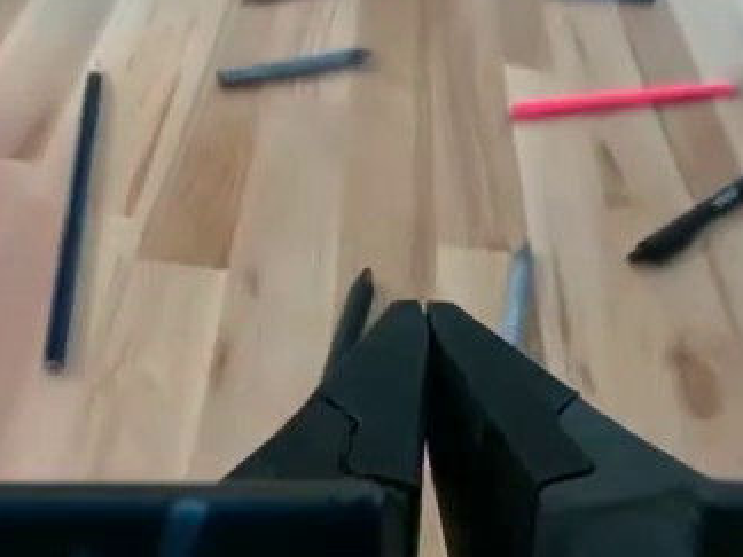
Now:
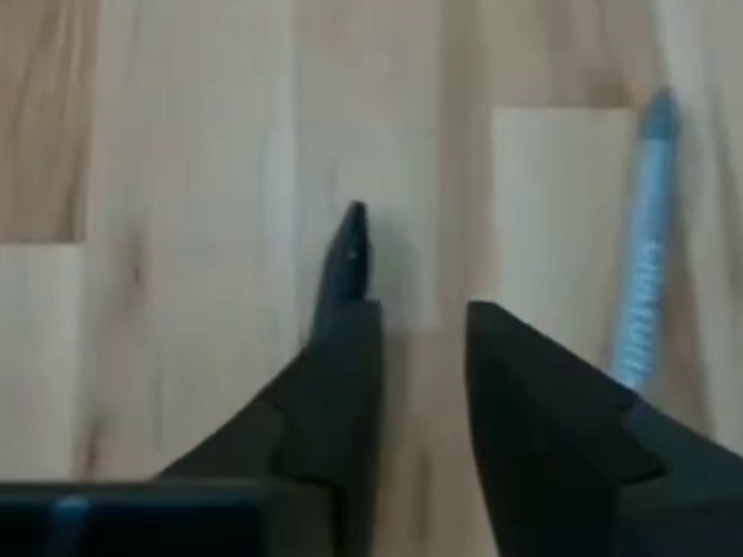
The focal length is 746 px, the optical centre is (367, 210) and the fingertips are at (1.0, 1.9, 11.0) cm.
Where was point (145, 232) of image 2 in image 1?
[260, 270]
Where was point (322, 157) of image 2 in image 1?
[350, 252]
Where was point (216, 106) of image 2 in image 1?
[300, 222]
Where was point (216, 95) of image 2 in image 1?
[301, 217]
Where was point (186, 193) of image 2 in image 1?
[282, 256]
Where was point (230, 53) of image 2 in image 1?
[309, 201]
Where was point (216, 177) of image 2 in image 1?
[297, 251]
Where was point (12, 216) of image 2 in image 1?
[194, 253]
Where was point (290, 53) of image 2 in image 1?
[338, 206]
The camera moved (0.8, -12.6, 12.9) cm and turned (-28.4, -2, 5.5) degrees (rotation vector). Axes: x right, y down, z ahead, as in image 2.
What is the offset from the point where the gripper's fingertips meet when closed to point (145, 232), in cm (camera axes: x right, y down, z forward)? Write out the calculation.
Same point in image 1: (260, 270)
Lens distortion: small
With the camera's turn undone = (260, 270) rotated by (28.4, 2, -5.5) degrees = (267, -108)
Parallax in y = -108 - 232 = -340 px
Pixels from centre = -108 - 210 = -318 px
Depth = (focal length * move down - pixels from centre * move ahead) / parallax = (746 * (-12.6) - (-318) * 12.9) / (-340) = (-9399.6 - (-4102.2)) / (-340) = -5297.4 / (-340) = 15.6 cm
Right of the camera = (x - centre x) * depth / focal length = (145 - 367) * 15.6 / 746 = -4.6 cm
Down from the camera = (y - centre y) * depth / focal length = (232 - 210) * 15.6 / 746 = 0.5 cm
Offset = (right, down, depth) - fingertips = (-4.6, 0.5, 15.6) - (1.0, 1.9, 11.0) = (-5.6, -1.4, 4.6) cm
Would closing now pinch that exact spot? no
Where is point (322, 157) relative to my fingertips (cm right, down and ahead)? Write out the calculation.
Same point in image 1: (350, 252)
Lens distortion: small
With the camera's turn undone = (350, 252) rotated by (28.4, 2, -5.5) degrees = (361, -140)
Parallax in y = -140 - 157 = -297 px
Pixels from centre = -140 - 210 = -350 px
Depth = (focal length * move down - pixels from centre * move ahead) / parallax = (746 * (-12.6) - (-350) * 12.9) / (-297) = (-9399.6 - (-4515)) / (-297) = -4884.6 / (-297) = 16.4 cm
Right of the camera = (x - centre x) * depth / focal length = (322 - 367) * 16.4 / 746 = -1.0 cm
Down from the camera = (y - centre y) * depth / focal length = (157 - 210) * 16.4 / 746 = -1.2 cm
Offset = (right, down, depth) - fingertips = (-1.0, -1.2, 16.4) - (1.0, 1.9, 11.0) = (-2.0, -3.1, 5.4) cm
Would closing now pinch that exact spot? no
